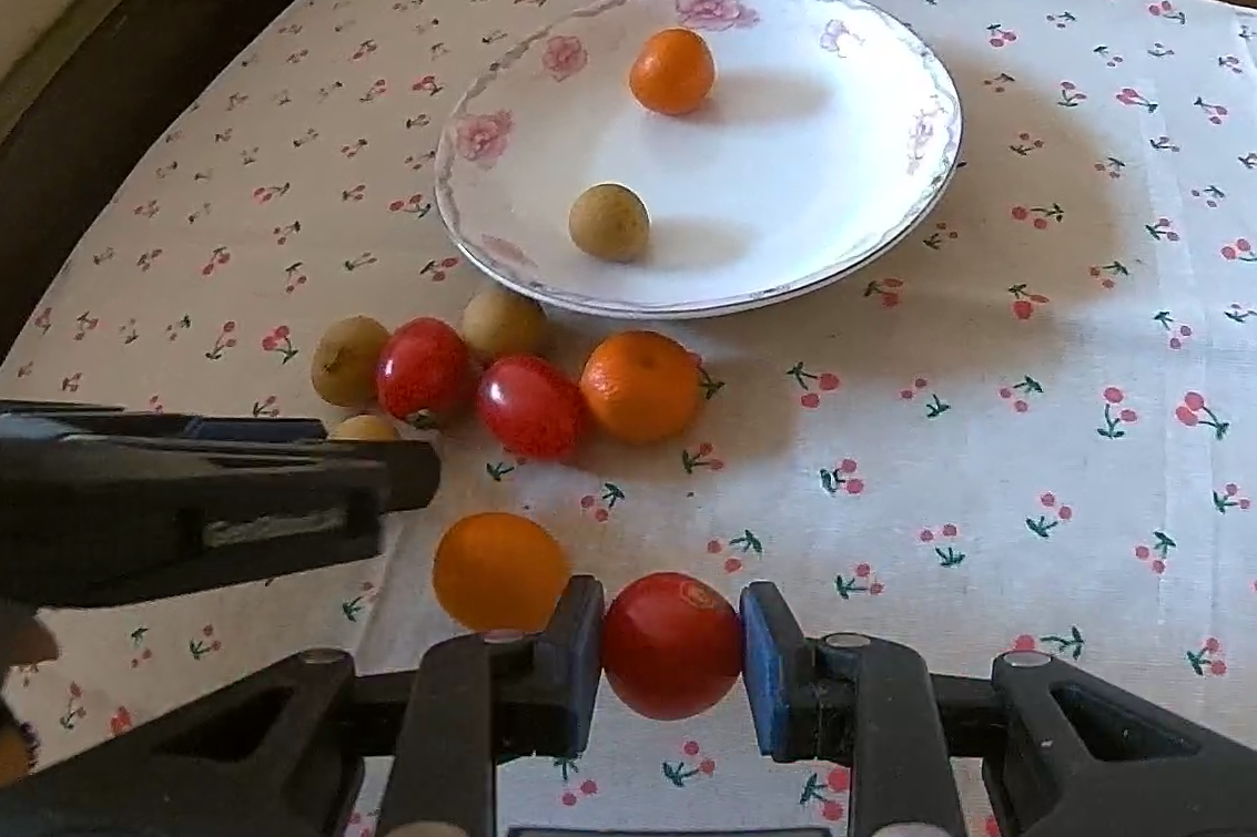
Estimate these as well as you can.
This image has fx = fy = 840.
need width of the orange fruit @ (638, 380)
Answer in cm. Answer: 3.4 cm
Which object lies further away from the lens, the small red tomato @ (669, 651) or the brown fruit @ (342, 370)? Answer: the brown fruit
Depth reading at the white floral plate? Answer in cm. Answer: 28.9 cm
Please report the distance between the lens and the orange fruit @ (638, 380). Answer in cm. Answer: 22.8 cm
